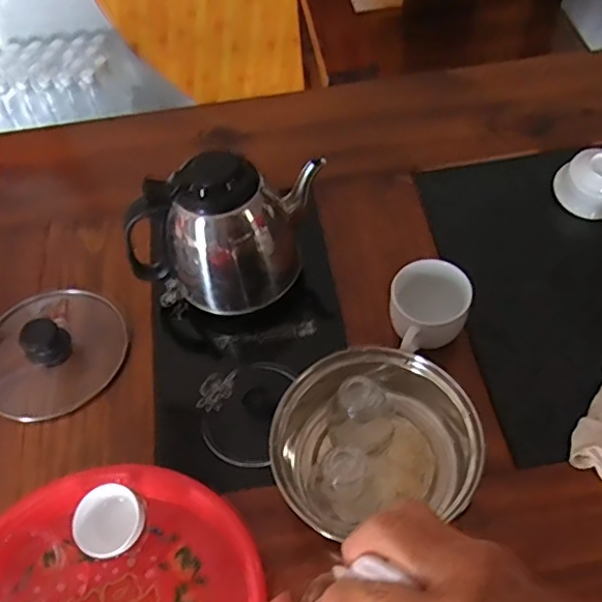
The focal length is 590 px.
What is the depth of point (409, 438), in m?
0.452
